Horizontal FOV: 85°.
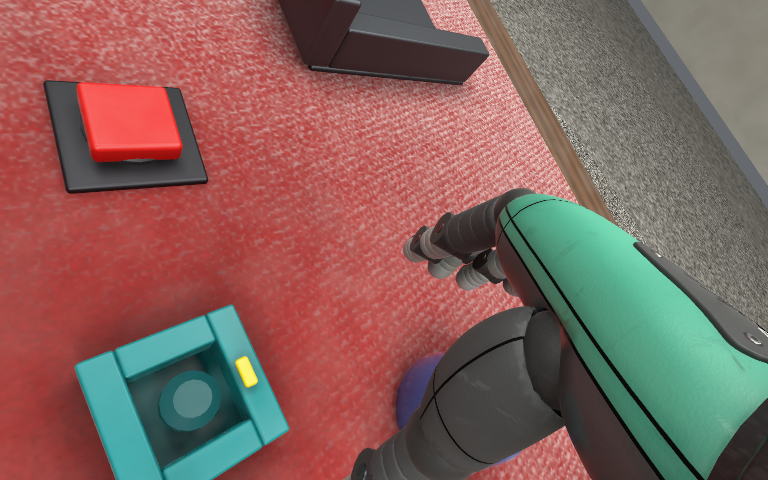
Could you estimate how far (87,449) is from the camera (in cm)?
22.8

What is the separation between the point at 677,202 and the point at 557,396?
3.739m

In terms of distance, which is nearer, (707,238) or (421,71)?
(421,71)

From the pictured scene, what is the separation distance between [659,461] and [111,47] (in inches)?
16.51

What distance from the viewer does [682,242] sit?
2.879 metres

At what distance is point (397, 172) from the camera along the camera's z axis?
446 mm

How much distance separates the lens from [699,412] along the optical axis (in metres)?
0.064

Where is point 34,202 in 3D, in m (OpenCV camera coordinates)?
(-0.218, -0.023, 0.264)

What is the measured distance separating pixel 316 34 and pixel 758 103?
242.22 inches

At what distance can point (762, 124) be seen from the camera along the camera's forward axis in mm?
4689

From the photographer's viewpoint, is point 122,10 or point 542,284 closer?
point 542,284

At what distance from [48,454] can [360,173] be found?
306 mm

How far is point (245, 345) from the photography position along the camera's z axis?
263 mm

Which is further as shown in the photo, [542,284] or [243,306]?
[243,306]

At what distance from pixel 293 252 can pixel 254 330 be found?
7.1 centimetres

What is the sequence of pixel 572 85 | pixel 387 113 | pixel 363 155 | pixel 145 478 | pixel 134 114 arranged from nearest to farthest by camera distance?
pixel 145 478
pixel 134 114
pixel 363 155
pixel 387 113
pixel 572 85

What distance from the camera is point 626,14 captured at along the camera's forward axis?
185.69 inches

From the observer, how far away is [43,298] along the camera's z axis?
246mm

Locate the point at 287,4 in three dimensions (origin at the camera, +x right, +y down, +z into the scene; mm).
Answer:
(-100, -244, 437)

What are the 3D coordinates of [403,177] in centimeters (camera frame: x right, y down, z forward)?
(2.1, -6.6, 44.7)

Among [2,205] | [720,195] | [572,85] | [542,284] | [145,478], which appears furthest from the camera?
[720,195]

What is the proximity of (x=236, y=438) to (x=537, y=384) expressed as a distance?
0.673 ft

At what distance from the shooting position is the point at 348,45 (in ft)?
1.410
